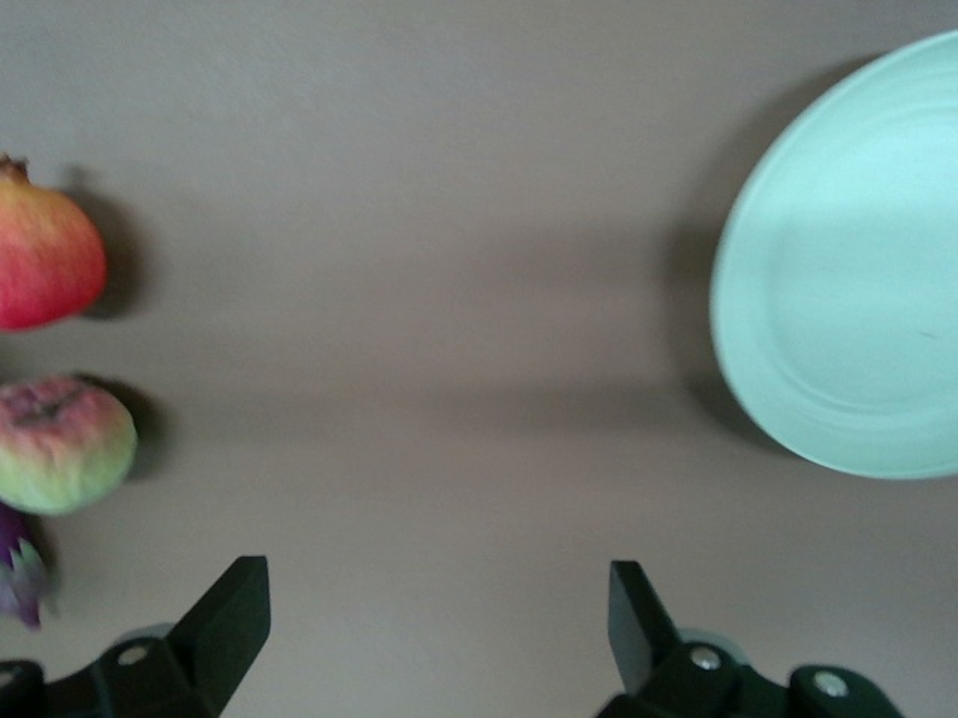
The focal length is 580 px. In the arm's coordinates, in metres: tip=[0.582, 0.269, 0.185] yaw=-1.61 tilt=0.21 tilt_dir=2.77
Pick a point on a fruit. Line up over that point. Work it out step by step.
Fruit: at (68, 433)
Spot straight below the gripper: (482, 362)
Offset right in the image ≈ -0.228 m
Offset up in the image ≈ -0.026 m
Image right, in the arm's axes = (cos(yaw), sin(yaw)) = (cos(-1.61), sin(-1.61)) = (-0.039, -0.999)
Image up, in the arm's axes = (-sin(yaw), cos(yaw)) = (0.999, -0.039)
Move = offset right * image right + offset up * image up = -0.228 * (-0.039, -0.999) + (-0.026) * (0.999, -0.039) = (-0.017, 0.229) m
Target = tip + move = (0.582, 0.269) + (-0.017, 0.229) = (0.565, 0.498) m
Distance to move = sqrt((-0.017)^2 + 0.229^2) = 0.230 m
Lined up to begin with (within 0.02 m)? 0.230 >= 0.02, so no
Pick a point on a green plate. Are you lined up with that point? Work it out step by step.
Green plate: at (836, 275)
Spot straight below the gripper: (482, 362)
Offset right in the image ≈ 0.190 m
Offset up in the image ≈ 0.052 m
Image right, in the arm's axes = (cos(yaw), sin(yaw)) = (cos(-1.61), sin(-1.61)) = (-0.039, -0.999)
Image up, in the arm's axes = (-sin(yaw), cos(yaw)) = (0.999, -0.039)
Move = offset right * image right + offset up * image up = 0.190 * (-0.039, -0.999) + 0.052 * (0.999, -0.039) = (0.045, -0.192) m
Target = tip + move = (0.582, 0.269) + (0.045, -0.192) = (0.627, 0.077) m
Distance to move = sqrt(0.045^2 + (-0.192)^2) = 0.197 m
Lined up (within 0.02 m)? 0.197 >= 0.02, so no
